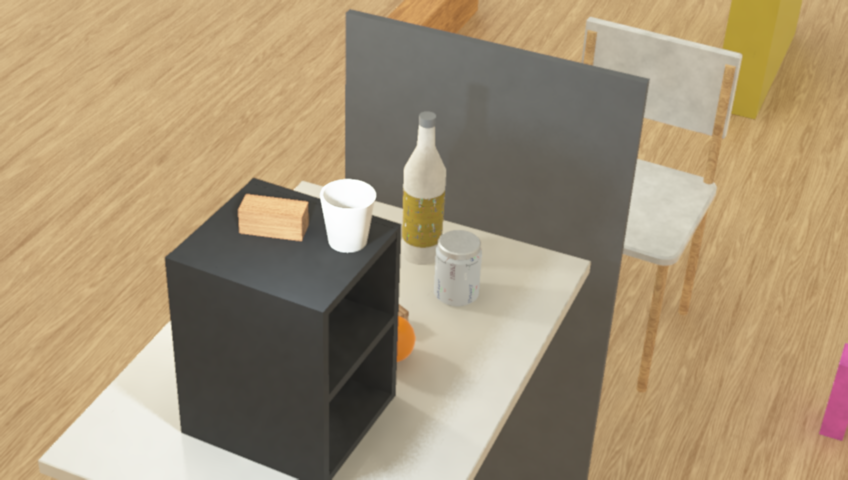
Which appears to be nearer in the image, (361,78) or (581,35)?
(361,78)

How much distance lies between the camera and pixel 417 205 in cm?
243.4

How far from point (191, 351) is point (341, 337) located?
227mm

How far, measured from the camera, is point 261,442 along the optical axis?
2.05 meters

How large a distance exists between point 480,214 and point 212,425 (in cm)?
96.9

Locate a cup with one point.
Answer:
[347, 213]

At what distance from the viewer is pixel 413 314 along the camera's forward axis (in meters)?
2.39

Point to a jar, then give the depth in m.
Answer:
(457, 268), 2.358 m

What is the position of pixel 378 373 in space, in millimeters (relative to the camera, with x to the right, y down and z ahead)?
(-74, 217, 2187)

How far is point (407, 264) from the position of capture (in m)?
2.51

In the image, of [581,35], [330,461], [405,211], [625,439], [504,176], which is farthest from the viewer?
[581,35]

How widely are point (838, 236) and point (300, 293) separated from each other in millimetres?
2845

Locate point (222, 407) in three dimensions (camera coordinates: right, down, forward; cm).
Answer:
(-30.7, 25.5, 204.7)

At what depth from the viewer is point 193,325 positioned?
1976 millimetres

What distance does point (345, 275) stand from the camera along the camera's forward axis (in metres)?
1.91

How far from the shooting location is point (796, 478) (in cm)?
341.3

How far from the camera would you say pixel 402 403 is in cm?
220.4

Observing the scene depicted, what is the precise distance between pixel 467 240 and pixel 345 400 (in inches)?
15.12

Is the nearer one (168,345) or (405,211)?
(168,345)
